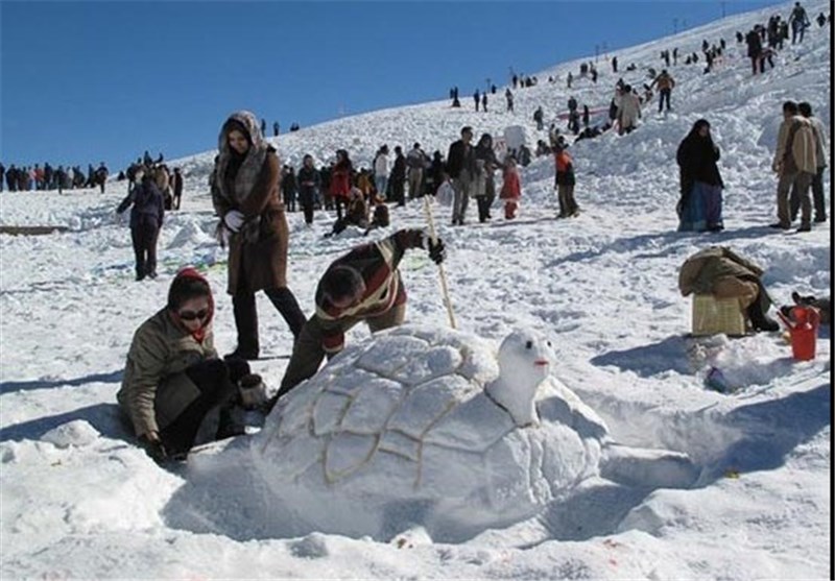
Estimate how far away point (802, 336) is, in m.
5.66
